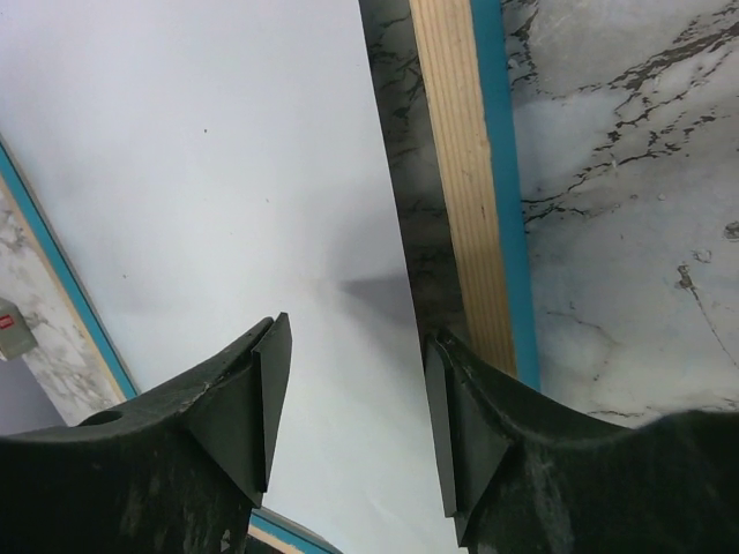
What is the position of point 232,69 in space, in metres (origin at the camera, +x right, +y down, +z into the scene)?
(-0.053, -0.080, 0.171)

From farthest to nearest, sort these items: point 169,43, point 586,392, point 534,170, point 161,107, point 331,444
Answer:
point 331,444, point 161,107, point 169,43, point 586,392, point 534,170

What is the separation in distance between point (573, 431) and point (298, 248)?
0.491 feet

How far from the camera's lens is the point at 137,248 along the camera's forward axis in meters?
0.27

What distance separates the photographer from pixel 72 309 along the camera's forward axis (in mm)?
339

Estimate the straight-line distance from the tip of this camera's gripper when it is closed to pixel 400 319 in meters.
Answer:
0.04

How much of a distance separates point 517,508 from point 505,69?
0.344ft

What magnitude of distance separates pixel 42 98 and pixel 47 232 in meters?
0.10

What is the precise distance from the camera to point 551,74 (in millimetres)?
115

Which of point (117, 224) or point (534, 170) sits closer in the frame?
point (534, 170)

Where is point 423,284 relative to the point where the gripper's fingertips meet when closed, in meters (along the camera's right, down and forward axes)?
(0.024, -0.018, 0.020)

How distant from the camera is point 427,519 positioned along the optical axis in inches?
9.52

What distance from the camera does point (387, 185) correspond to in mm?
158

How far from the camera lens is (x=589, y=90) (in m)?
0.11

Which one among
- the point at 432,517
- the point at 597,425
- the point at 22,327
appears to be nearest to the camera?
the point at 597,425

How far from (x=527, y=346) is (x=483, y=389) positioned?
6.2 cm

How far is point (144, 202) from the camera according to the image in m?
0.25

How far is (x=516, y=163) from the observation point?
0.424 ft

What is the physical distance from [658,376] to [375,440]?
0.14m

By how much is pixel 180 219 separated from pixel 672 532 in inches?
9.49

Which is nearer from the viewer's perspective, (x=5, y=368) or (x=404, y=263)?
(x=404, y=263)

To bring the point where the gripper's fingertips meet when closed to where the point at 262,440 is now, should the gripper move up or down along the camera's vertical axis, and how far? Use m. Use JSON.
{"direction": "down", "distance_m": 0.026}

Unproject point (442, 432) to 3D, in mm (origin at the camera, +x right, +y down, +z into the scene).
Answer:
(18, 40, 118)

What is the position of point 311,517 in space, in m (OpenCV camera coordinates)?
(-0.044, 0.170, 0.321)

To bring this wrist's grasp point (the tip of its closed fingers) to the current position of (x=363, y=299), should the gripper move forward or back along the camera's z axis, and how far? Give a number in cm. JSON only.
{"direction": "forward", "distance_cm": 4.2}

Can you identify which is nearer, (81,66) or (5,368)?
(81,66)

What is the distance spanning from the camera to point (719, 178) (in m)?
0.11
